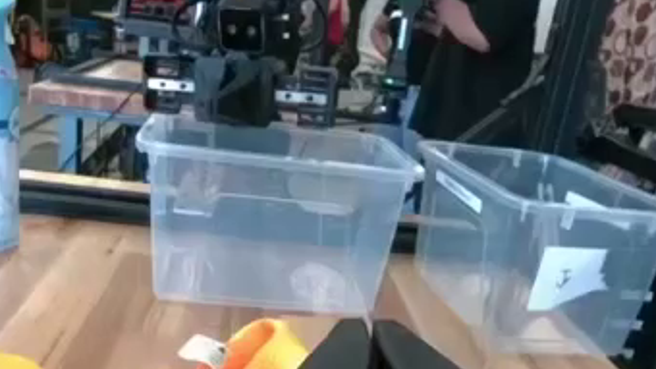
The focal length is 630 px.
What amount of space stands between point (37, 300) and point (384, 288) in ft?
1.123

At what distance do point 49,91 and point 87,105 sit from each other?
103 millimetres

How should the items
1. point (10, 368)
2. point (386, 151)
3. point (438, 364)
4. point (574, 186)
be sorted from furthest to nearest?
1. point (574, 186)
2. point (386, 151)
3. point (10, 368)
4. point (438, 364)

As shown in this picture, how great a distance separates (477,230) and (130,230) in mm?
402

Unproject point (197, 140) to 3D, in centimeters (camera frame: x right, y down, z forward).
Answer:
(-13.8, -4.6, 66.6)

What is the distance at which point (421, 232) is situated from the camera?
2.372 ft

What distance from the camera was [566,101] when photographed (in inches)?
30.48

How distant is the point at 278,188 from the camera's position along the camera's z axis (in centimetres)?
54.4

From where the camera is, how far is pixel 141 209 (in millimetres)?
765

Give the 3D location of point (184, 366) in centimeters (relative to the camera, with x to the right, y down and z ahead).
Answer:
(-11.0, 13.9, 46.6)

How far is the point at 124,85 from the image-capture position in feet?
6.209

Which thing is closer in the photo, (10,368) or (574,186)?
(10,368)

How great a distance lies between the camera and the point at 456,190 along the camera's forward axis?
0.604 m

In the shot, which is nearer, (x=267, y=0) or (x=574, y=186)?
(x=267, y=0)

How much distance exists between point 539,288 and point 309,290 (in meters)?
0.207

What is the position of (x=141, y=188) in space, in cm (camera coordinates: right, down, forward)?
(-25.7, 0.6, 86.1)

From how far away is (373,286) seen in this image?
598 mm

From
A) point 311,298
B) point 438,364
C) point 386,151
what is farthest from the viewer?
point 386,151

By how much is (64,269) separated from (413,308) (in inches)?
13.76

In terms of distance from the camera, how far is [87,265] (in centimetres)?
61.9

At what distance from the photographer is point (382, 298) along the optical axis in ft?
2.110

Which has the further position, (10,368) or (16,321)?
(16,321)
